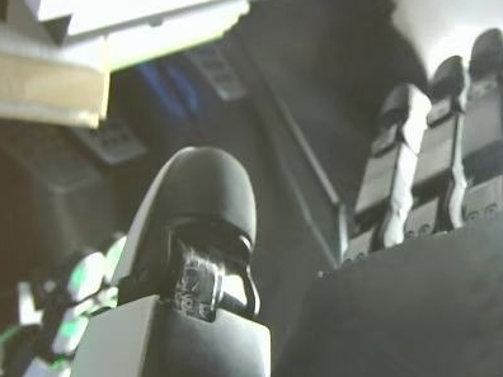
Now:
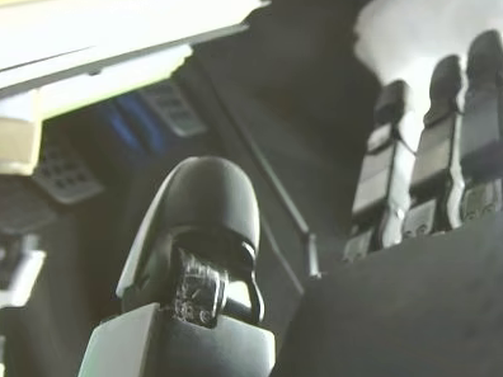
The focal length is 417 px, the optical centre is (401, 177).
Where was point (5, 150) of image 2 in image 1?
[75, 99]
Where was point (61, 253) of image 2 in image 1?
[100, 212]
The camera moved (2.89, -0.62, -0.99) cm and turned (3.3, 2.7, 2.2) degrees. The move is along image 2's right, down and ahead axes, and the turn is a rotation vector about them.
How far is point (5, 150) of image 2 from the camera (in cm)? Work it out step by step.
Match in image 1: (75, 99)
Lens distortion: too large to triangulate
Estimated depth: about 20.2 cm
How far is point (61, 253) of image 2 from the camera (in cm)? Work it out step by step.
Match in image 1: (100, 212)
Lens distortion: small
Without the rotation = (100, 212) rotated by (-3.3, -2.7, -2.2) degrees = (69, 251)
Disparity in x = 69 - 61 = 8 px, too small to triangulate
Estimated depth: about 90.1 cm
